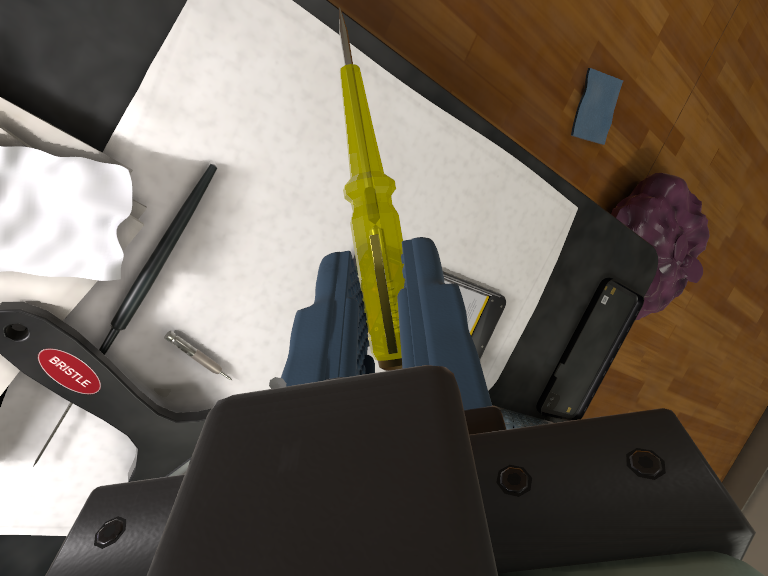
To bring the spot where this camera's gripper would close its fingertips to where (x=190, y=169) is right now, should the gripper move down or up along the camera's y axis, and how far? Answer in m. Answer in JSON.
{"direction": "up", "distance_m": 0.064}

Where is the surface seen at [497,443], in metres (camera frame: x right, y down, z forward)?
(0.017, 0.024, 0.070)

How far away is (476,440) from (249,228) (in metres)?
0.245

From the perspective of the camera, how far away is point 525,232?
396 millimetres

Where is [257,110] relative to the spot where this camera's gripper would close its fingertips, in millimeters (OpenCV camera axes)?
(-73, -100, 109)

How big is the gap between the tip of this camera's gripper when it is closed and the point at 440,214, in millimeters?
203

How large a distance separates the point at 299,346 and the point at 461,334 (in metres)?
0.040

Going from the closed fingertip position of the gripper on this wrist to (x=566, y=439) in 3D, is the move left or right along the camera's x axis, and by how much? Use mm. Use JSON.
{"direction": "right", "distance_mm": 27}

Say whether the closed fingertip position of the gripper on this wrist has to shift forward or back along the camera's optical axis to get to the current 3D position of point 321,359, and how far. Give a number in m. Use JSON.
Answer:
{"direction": "back", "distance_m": 0.050}

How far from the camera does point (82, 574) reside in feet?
0.215

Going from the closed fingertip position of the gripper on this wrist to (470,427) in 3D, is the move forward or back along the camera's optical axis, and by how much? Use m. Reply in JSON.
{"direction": "back", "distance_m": 0.075}

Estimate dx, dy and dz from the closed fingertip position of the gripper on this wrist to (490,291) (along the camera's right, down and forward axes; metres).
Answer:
(0.090, 0.006, 0.232)

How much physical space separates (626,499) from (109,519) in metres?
0.076

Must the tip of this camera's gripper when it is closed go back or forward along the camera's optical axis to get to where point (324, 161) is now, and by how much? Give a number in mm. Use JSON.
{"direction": "forward", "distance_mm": 137}

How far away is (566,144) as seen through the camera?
735 millimetres

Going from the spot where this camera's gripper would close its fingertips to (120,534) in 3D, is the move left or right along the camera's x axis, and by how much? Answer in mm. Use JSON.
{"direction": "left", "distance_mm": 40}

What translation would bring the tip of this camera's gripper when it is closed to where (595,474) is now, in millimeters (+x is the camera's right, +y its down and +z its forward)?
(29, 28, -95)

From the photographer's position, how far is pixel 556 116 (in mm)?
708

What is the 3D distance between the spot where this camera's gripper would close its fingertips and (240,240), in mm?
159

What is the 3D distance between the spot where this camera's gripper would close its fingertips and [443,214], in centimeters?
20.5
